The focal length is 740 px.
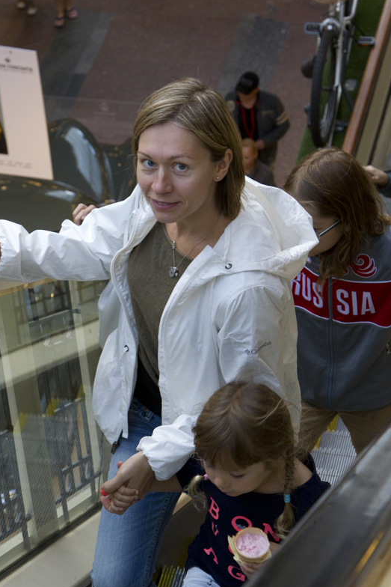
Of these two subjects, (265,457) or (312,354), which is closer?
(265,457)

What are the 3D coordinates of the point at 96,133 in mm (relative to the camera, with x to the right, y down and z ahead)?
(-1211, -1944, 8956)

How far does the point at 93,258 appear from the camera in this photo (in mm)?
2007

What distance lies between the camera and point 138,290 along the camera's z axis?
76.0 inches

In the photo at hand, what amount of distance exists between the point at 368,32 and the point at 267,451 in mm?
6011

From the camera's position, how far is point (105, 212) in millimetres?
2016

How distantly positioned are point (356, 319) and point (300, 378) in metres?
0.28

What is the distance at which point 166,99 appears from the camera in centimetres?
169

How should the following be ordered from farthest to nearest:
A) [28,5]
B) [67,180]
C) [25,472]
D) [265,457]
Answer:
[28,5]
[67,180]
[25,472]
[265,457]

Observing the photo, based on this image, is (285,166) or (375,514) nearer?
(375,514)

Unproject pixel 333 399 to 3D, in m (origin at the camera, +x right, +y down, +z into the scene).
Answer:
(0.43, 0.33, 2.31)

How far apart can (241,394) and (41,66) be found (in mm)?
8706

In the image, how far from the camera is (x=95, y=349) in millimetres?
2657

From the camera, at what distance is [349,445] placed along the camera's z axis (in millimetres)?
3431

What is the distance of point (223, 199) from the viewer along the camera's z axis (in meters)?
1.83

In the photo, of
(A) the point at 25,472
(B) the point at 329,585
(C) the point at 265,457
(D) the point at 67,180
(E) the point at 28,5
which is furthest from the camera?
(E) the point at 28,5

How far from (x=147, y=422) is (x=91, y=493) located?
72cm

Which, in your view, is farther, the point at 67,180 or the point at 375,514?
the point at 67,180

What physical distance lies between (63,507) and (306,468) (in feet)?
3.59

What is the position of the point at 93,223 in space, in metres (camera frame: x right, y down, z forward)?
(-0.28, -0.19, 2.02)

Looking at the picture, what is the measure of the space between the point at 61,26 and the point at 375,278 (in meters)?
8.73

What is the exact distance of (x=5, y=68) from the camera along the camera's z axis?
5.01 meters

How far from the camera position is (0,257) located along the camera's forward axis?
1.90 metres
